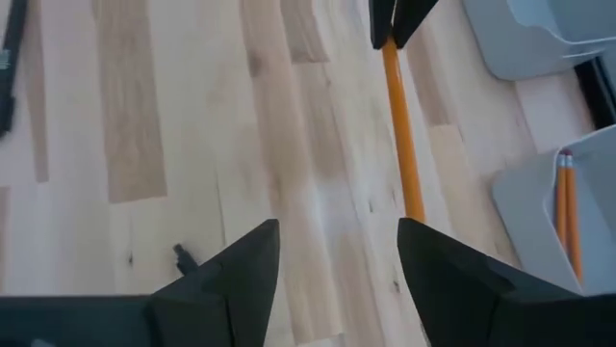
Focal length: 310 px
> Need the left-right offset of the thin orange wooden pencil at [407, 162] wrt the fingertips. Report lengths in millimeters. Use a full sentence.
To be in line with the thin orange wooden pencil at [407, 162], the fingertips should slide 32mm right.
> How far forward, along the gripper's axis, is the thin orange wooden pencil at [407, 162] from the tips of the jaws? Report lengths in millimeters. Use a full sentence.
For the fingertips to be even with the thin orange wooden pencil at [407, 162], the arm must advance 33mm.
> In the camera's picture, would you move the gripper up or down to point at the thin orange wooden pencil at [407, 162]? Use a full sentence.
For the fingers to point right at the thin orange wooden pencil at [407, 162], the wrist-cam view says move up.
